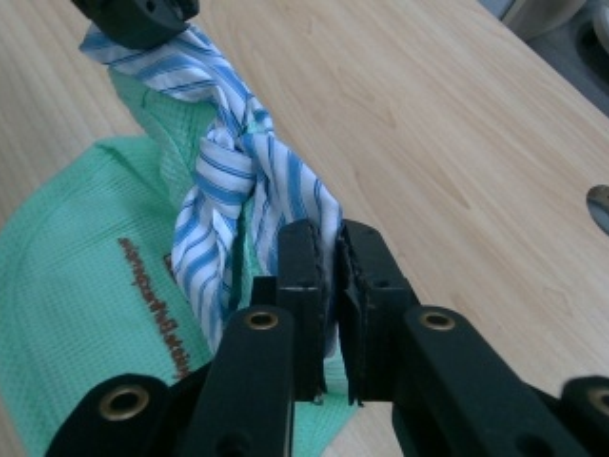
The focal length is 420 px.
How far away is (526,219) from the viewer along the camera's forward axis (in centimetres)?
26.9

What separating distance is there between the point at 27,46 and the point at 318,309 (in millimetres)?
268

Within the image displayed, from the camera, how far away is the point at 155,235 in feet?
0.661

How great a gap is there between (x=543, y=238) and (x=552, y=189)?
0.046 m

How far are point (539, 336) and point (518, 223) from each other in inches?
2.83

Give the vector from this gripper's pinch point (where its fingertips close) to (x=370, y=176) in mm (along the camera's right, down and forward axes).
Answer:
(35, -38, 143)

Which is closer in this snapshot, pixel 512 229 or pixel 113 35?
pixel 113 35

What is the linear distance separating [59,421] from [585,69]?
1.713 meters

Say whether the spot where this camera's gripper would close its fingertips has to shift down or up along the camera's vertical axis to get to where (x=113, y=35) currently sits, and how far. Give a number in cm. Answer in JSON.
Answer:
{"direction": "up", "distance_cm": 6.5}

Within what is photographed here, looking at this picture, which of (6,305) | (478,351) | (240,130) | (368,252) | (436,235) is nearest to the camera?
(478,351)

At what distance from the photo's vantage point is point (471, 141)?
29.2cm

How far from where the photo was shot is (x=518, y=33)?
1.290 m

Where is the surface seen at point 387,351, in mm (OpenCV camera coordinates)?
(15, 22, 74)

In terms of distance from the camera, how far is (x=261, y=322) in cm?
6.8

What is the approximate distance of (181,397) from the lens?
0.060 metres

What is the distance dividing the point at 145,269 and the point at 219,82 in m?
0.104

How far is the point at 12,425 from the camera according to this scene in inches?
6.05

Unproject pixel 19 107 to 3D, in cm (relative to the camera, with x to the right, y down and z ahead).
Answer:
(-15.5, -6.6, 21.9)

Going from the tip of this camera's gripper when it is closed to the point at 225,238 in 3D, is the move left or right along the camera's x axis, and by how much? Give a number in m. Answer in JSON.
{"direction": "left", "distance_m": 0.025}

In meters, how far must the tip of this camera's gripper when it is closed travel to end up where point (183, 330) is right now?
0.100

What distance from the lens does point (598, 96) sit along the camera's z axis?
52.48 inches

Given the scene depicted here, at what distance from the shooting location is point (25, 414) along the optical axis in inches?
6.11

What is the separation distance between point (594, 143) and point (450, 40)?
138mm

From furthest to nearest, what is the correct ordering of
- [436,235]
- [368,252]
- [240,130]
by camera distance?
[436,235] > [240,130] > [368,252]

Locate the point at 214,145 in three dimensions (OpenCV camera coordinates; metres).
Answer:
(-0.023, -0.021, 0.103)

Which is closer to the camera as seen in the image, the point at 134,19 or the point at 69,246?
the point at 134,19

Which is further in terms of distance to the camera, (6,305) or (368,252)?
(6,305)
